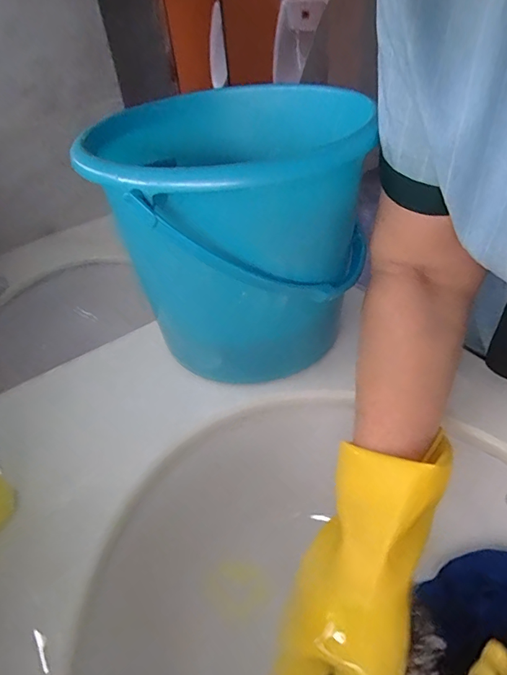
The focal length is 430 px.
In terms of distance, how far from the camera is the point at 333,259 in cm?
35.3

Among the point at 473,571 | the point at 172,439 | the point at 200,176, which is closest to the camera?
the point at 200,176

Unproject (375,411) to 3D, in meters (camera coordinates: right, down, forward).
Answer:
(0.087, 0.053, 0.302)

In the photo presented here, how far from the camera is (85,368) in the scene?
1.598 ft

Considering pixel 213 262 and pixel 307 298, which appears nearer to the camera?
pixel 213 262

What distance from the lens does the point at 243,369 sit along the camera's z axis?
0.40 meters

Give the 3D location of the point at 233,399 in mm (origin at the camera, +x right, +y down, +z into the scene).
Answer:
(-26, 81, 557)

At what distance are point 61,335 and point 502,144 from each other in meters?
1.01

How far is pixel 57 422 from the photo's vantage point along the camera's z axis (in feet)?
1.57

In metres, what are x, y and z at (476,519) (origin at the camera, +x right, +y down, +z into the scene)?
(0.198, 0.163, 0.379)

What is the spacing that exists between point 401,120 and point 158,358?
0.37 meters

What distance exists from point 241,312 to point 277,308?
0.03 m

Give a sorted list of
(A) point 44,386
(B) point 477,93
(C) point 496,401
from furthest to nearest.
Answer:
(A) point 44,386
(C) point 496,401
(B) point 477,93

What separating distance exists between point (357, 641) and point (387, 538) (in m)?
0.06

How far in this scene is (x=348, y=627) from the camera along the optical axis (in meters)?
0.24

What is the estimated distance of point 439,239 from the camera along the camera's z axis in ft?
1.01

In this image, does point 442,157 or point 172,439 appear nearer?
point 442,157

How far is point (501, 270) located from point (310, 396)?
0.681 ft

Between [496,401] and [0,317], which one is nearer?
[496,401]

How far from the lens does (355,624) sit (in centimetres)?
24.1

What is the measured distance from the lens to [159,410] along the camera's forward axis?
20.82 inches

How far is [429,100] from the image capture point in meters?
0.22

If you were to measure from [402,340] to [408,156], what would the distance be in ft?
0.41
